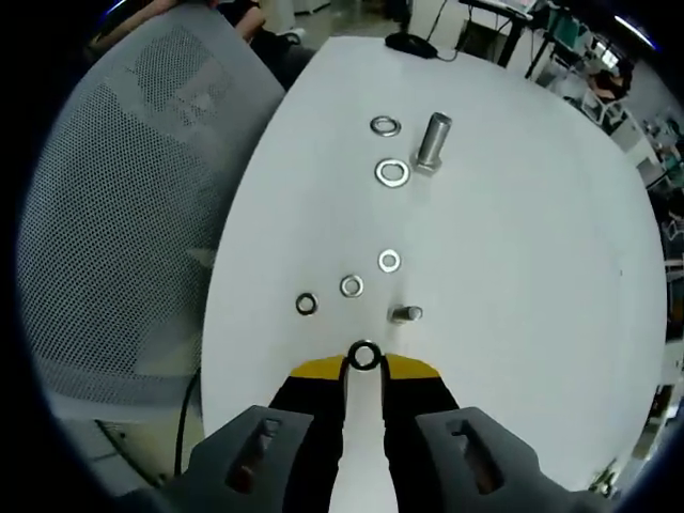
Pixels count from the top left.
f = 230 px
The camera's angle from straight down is 16 degrees.
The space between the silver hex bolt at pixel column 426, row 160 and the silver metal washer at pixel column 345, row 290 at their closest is 0.122m.
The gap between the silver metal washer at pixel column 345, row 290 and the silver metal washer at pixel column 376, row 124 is 0.162m.
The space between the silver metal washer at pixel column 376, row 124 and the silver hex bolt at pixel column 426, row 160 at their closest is 0.039m.
